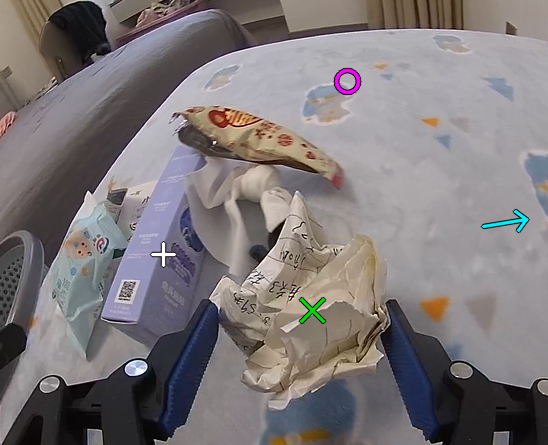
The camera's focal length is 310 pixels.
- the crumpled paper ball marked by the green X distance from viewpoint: 3.7 inches
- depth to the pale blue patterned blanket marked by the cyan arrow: 6.1 inches
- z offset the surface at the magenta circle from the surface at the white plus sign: 5.9 inches
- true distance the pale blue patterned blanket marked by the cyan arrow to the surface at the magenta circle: 9.6 inches
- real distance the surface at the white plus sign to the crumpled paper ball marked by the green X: 4.3 inches
